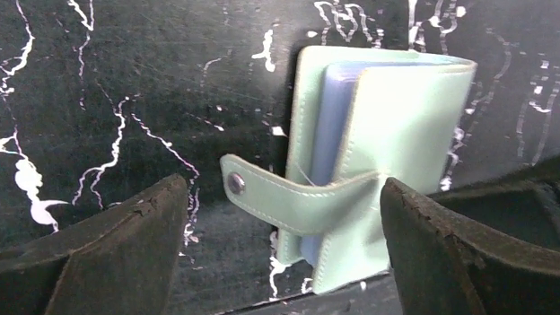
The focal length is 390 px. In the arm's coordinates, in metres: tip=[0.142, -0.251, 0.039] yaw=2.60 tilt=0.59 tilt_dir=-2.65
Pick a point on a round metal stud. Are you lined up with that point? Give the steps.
Round metal stud: at (235, 183)
Going straight down, the gripper lands at: (282, 184)
Gap right in the image ≈ -0.015 m
Gap up in the image ≈ -0.006 m
Image right, in the arm's axes = (cos(yaw), sin(yaw)) = (cos(2.60), sin(2.60)) = (-0.857, 0.516)
Image up, in the arm's axes = (-sin(yaw), cos(yaw)) = (-0.516, -0.857)
Move = gap right × image right + gap up × image up = -0.015 × (-0.857, 0.516) + (-0.006) × (-0.516, -0.857) = (0.016, -0.003) m
Goal = tip + move = (0.142, -0.251) + (0.016, -0.003) = (0.158, -0.254) m
Length of the move = √(0.016² + (-0.003)²) = 0.016 m
Lined up (within 0.02 m)? 0.016 < 0.02, so yes
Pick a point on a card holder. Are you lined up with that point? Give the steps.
Card holder: at (407, 102)
Going straight down, the gripper lands at: (282, 184)
Gap right in the image ≈ 0.052 m
Gap up in the image ≈ 0.028 m
Image right, in the arm's axes = (cos(yaw), sin(yaw)) = (cos(2.60), sin(2.60)) = (-0.857, 0.516)
Image up, in the arm's axes = (-sin(yaw), cos(yaw)) = (-0.516, -0.857)
Move = gap right × image right + gap up × image up = 0.052 × (-0.857, 0.516) + 0.028 × (-0.516, -0.857) = (-0.059, 0.003) m
Goal = tip + move = (0.142, -0.251) + (-0.059, 0.003) = (0.083, -0.248) m
Length of the move = √((-0.059)² + 0.003²) = 0.059 m
Lined up (within 0.02 m)? 0.059 ≥ 0.02, so no
